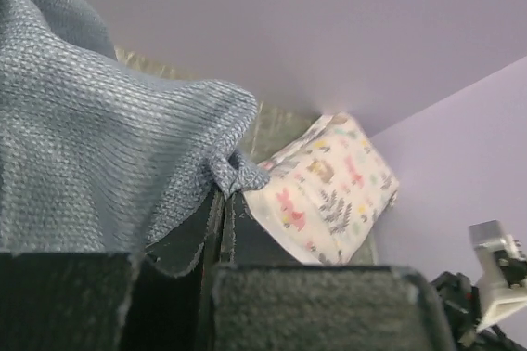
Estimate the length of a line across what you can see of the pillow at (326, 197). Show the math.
True size ≈ 25.6 cm
Edges: (287, 146), (361, 242)
Size in pixels = sqrt((361 - 287)^2 + (242 - 146)^2) = 121 px
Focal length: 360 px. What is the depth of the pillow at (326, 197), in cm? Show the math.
Depth = focal length * true size / size in pixels = 360 * 25.6 / 121 = 76.2 cm
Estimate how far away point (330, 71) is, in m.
0.819
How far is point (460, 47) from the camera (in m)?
0.768
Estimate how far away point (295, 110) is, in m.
0.947
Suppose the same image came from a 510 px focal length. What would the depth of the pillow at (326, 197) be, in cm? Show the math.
Depth = focal length * true size / size in pixels = 510 * 25.6 / 121 = 107.9 cm
